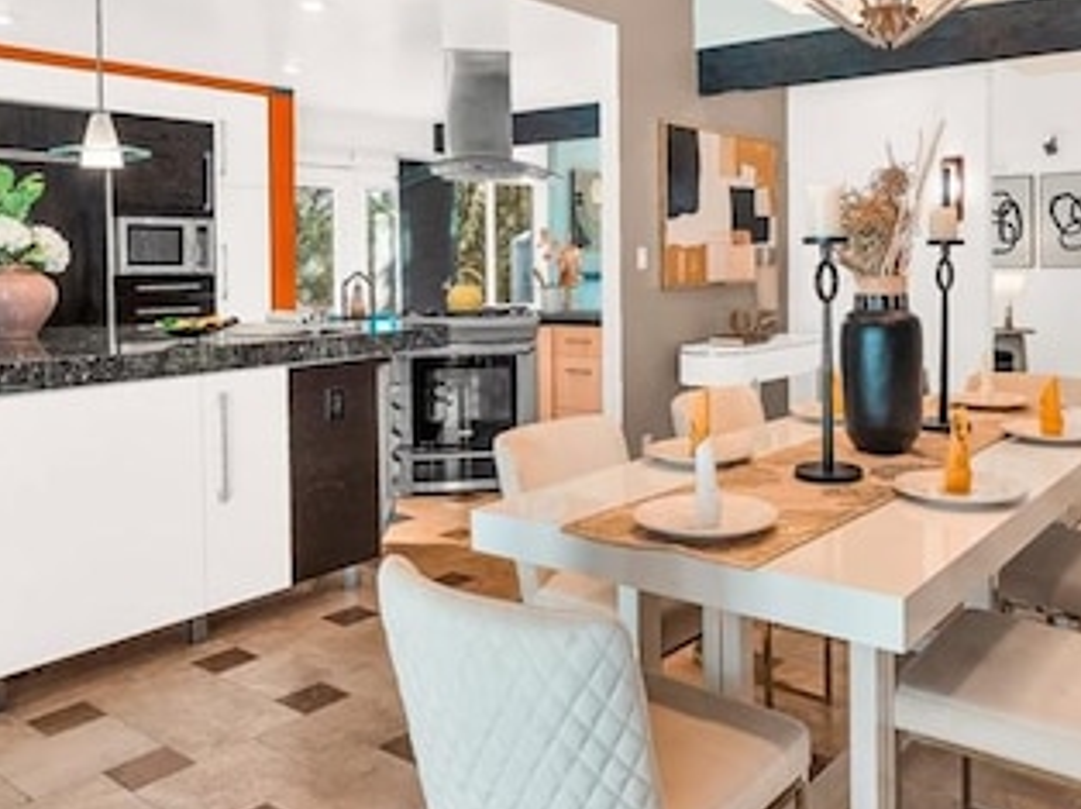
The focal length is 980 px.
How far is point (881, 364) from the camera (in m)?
2.207
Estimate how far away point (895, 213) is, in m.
2.150
